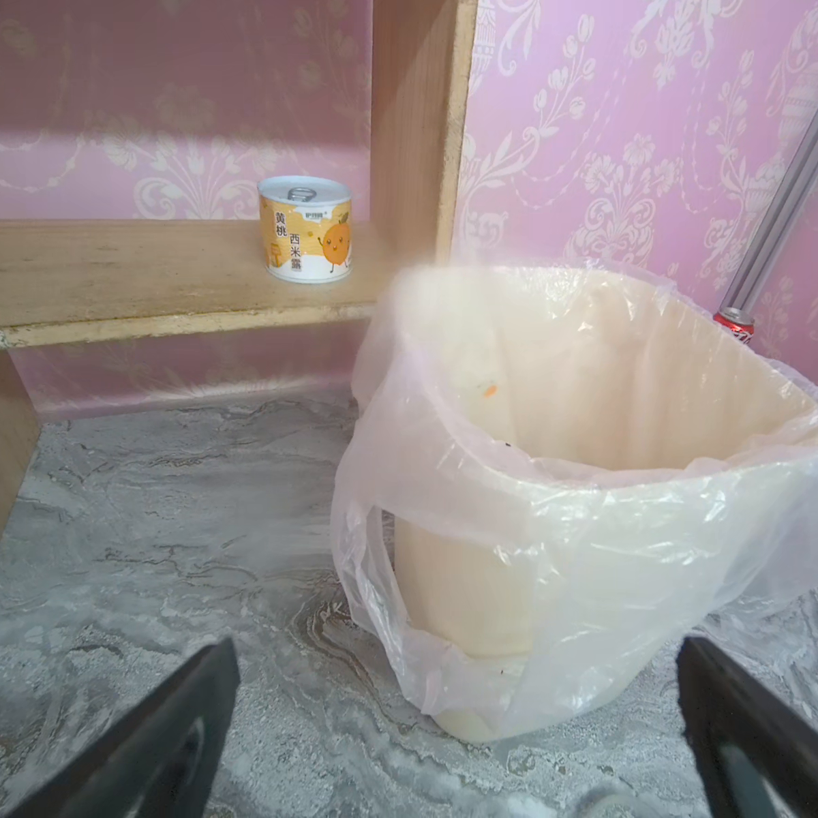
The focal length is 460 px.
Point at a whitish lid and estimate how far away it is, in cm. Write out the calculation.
Position in the image: (309, 191)
Edges: (258, 187), (351, 194)
Size in pixels = sqrt((351 - 258)**2 + (194 - 187)**2) = 93 px
Physical size ~ 7.2 cm
Distance = focal length * physical size / size in pixels = 460 * 7.2 / 93 = 35.6 cm
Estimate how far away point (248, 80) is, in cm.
45.0
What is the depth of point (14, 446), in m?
0.449
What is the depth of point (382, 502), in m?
0.189
